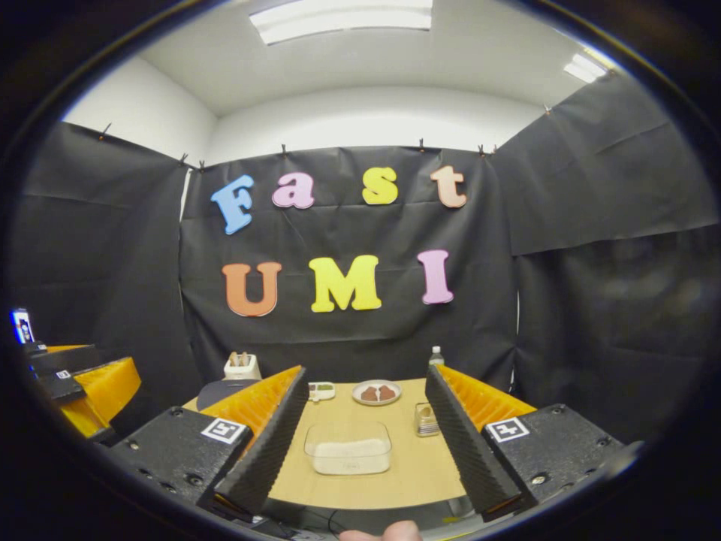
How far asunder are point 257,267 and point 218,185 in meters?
0.60

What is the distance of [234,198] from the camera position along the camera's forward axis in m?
1.14

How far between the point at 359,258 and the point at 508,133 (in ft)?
5.93

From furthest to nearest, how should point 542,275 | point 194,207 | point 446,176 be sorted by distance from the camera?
point 446,176 → point 194,207 → point 542,275

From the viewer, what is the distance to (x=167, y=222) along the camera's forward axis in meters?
0.99

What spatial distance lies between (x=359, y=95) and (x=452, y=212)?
1.49m

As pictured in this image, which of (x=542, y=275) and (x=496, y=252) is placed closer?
(x=542, y=275)

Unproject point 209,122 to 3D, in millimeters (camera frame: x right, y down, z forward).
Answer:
(-1406, -1571, 1482)

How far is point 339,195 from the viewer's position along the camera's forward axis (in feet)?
4.10

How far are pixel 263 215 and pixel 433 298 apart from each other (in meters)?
1.02

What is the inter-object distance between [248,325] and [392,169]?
4.144 ft

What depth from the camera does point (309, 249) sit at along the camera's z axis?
3.961ft

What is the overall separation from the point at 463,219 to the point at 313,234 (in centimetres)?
82.5

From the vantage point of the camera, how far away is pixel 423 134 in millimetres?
1452

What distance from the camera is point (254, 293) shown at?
113.5 cm

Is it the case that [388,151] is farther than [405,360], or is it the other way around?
[388,151]

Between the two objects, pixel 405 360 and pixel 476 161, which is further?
pixel 476 161

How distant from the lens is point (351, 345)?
3.744 feet

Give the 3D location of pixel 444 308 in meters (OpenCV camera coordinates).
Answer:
(0.428, 0.219, 1.164)

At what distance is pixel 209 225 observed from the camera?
3.589 feet

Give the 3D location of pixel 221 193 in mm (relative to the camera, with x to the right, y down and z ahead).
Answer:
(-771, -487, 1109)

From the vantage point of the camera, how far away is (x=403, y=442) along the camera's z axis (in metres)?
0.52

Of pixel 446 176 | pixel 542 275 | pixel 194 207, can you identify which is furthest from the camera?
pixel 446 176
